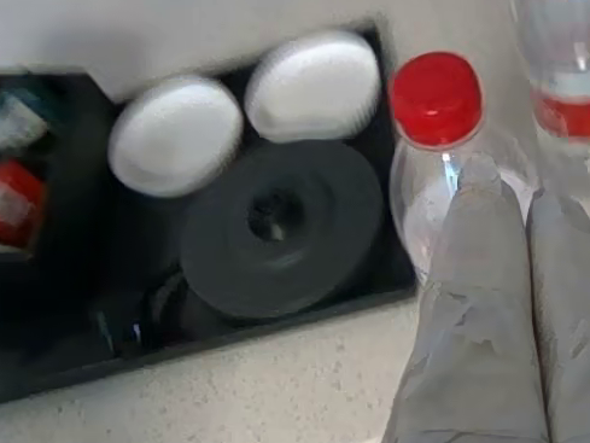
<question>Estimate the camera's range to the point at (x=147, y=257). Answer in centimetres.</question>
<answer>About 53.9cm.</answer>
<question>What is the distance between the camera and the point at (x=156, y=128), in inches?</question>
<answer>About 23.7in.</answer>
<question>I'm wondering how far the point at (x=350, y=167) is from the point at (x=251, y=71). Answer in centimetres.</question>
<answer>About 13.8cm.</answer>
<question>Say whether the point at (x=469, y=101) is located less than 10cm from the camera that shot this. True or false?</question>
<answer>False.</answer>
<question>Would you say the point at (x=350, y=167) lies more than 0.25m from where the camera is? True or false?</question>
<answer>True.</answer>
